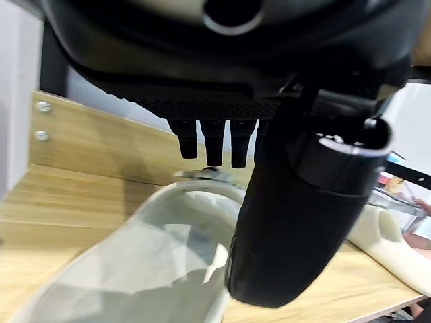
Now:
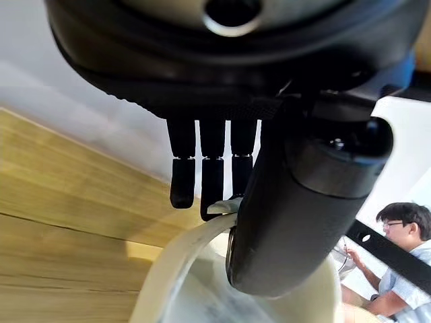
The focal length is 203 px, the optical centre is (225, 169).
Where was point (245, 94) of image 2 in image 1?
on the gripper
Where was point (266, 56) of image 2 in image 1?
on the gripper
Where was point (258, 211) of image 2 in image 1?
on the gripper
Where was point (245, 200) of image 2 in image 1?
on the gripper
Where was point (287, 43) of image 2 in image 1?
on the gripper
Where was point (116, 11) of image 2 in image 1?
on the gripper
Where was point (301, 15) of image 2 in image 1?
on the gripper
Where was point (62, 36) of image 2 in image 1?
on the gripper
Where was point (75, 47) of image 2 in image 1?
on the gripper
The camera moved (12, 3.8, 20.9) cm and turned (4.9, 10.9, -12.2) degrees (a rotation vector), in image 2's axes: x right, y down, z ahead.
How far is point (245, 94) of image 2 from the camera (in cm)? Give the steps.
Match in image 1: it moves with the camera, so can't triangulate
Depth: about 5.5 cm
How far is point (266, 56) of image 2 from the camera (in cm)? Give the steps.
Match in image 1: it moves with the camera, so can't triangulate
Depth: about 4.5 cm
